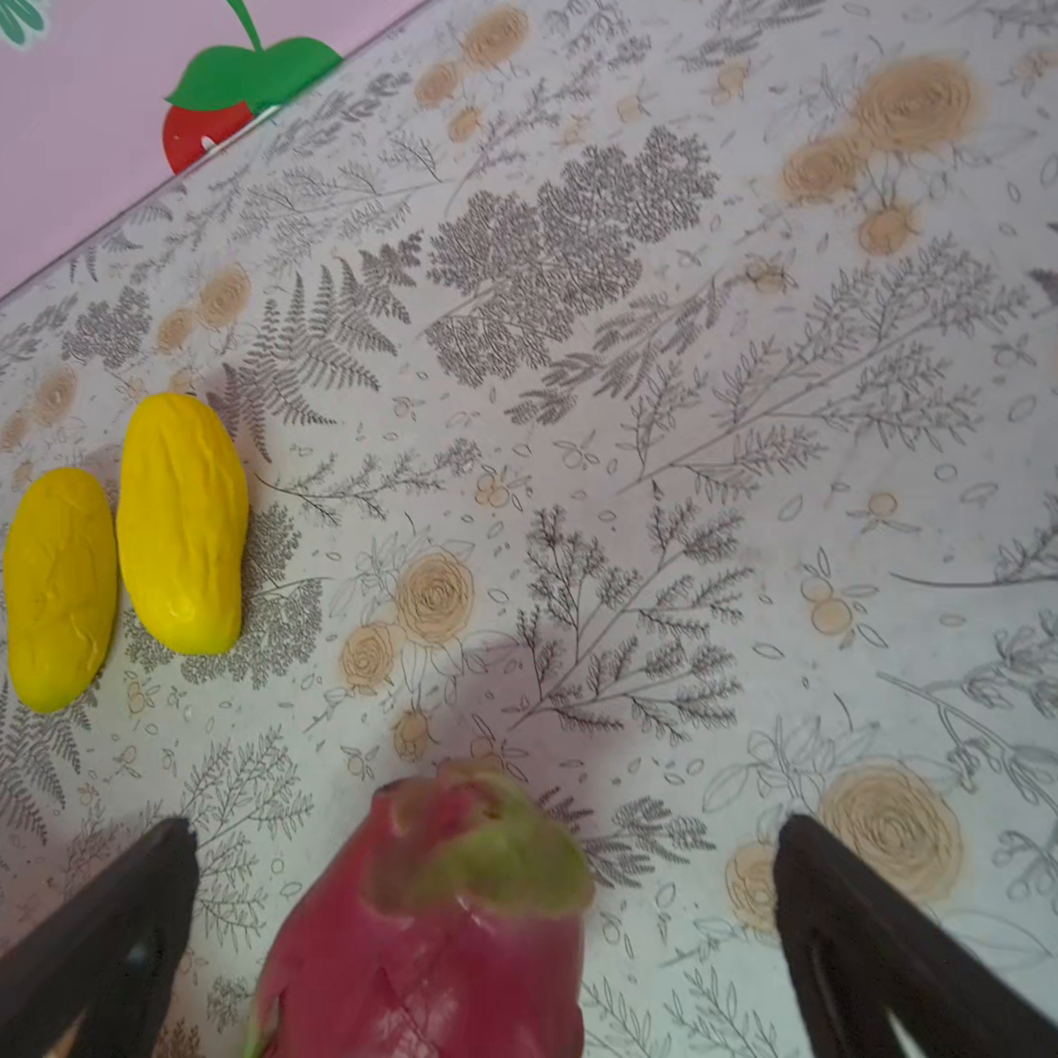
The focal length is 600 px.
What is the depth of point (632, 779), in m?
0.222
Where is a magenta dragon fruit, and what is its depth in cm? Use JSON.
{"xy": [438, 943], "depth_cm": 15.3}
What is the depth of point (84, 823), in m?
0.310
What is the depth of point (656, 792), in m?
0.218
